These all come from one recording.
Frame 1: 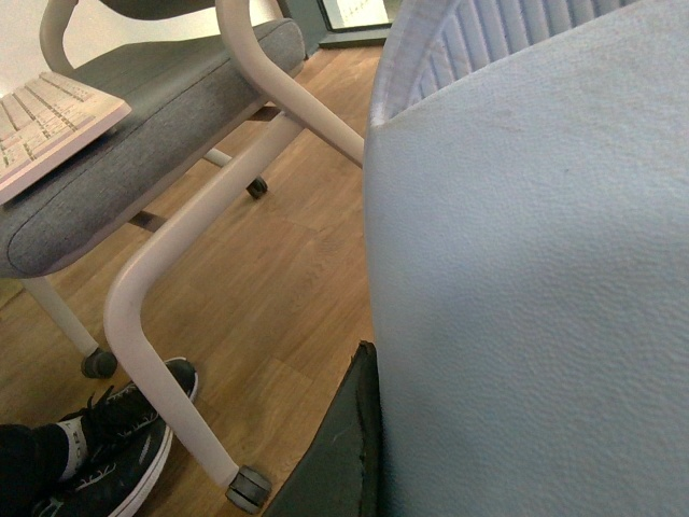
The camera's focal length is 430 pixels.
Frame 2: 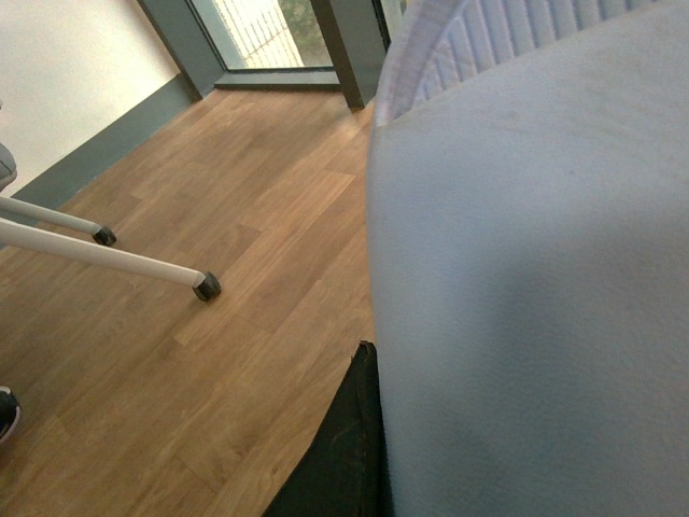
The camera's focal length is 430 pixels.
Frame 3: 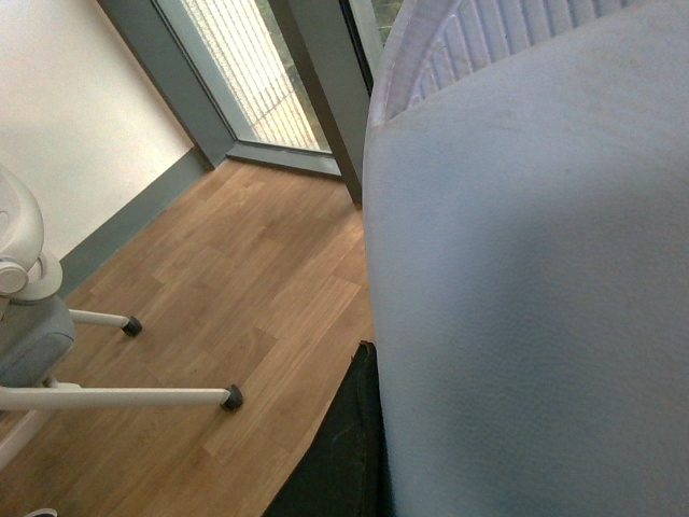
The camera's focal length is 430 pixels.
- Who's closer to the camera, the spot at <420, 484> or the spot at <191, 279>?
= spot at <420, 484>
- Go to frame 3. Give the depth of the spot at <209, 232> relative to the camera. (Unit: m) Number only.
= 1.381
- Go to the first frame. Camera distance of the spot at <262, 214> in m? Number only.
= 1.039
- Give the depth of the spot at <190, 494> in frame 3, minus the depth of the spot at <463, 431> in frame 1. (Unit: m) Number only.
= 0.746
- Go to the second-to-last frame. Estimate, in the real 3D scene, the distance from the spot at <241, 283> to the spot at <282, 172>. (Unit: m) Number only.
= 0.383
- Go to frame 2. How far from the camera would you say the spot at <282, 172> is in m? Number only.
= 1.131
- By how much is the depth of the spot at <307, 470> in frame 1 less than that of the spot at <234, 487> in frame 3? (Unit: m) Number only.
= 0.728
